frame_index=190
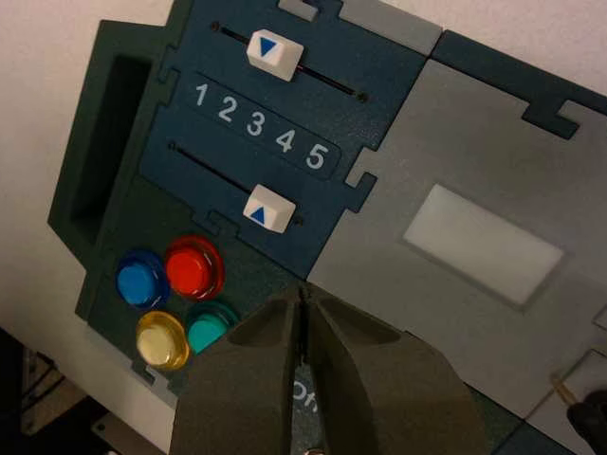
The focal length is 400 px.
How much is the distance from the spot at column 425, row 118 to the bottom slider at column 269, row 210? 6.8 cm
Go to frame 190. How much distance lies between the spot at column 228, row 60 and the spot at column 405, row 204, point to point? 9.5 cm
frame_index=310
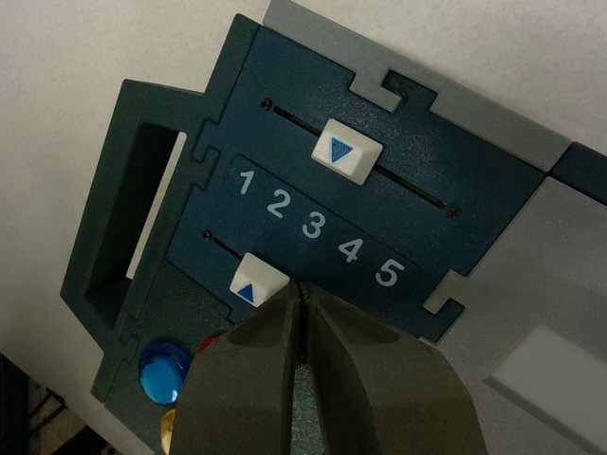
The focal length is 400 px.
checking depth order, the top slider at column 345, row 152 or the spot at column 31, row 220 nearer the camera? the top slider at column 345, row 152
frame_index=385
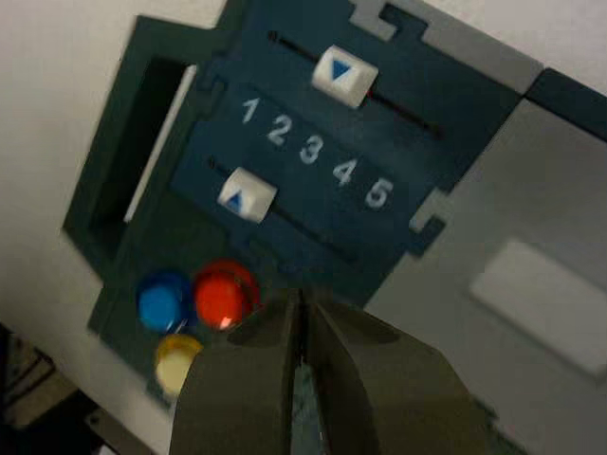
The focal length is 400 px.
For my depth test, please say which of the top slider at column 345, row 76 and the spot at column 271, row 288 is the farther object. the spot at column 271, row 288
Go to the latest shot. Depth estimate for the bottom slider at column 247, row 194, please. 15.1 cm
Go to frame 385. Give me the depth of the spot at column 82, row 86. 29.0 cm
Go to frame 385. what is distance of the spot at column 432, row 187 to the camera 14.5 cm
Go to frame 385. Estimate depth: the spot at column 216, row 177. 17.0 cm
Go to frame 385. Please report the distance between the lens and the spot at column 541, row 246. 13.8 cm
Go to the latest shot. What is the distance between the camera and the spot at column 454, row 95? 13.7 cm
